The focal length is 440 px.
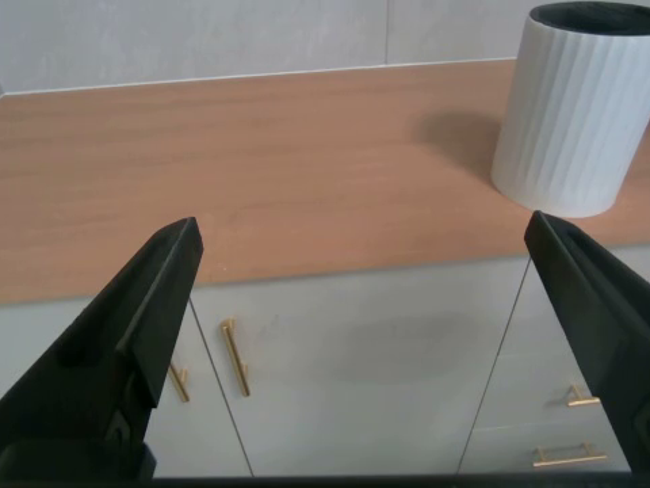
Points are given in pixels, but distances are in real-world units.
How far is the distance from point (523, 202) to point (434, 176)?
11.8 centimetres

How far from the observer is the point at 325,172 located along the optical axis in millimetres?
581

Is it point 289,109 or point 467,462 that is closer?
point 289,109

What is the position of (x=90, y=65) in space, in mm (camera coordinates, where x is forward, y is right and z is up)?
(849, -449, 340)

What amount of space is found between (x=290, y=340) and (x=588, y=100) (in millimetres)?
391

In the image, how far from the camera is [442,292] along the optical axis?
0.49 m

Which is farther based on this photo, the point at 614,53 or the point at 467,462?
the point at 467,462

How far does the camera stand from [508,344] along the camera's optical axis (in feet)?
1.94

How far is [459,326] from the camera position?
1.781 feet

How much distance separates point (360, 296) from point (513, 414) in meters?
0.48

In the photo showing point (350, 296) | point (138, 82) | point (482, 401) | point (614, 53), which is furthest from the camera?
point (138, 82)

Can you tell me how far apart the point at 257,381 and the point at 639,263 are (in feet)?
1.56

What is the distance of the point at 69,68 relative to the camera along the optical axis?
84.8cm

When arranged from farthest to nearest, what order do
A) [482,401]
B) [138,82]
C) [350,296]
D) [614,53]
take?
1. [138,82]
2. [482,401]
3. [350,296]
4. [614,53]

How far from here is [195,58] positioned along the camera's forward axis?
85.8 cm

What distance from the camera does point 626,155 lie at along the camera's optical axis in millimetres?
428

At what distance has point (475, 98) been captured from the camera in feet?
2.46

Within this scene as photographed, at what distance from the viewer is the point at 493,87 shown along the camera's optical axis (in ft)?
2.58

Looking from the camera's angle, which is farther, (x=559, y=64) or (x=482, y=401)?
(x=482, y=401)

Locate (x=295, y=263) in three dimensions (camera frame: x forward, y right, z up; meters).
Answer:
(0.451, -0.029, -0.020)

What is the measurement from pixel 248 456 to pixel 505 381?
1.470 ft

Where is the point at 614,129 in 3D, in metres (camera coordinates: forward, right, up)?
(0.403, 0.270, 0.107)

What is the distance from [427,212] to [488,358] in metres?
0.25
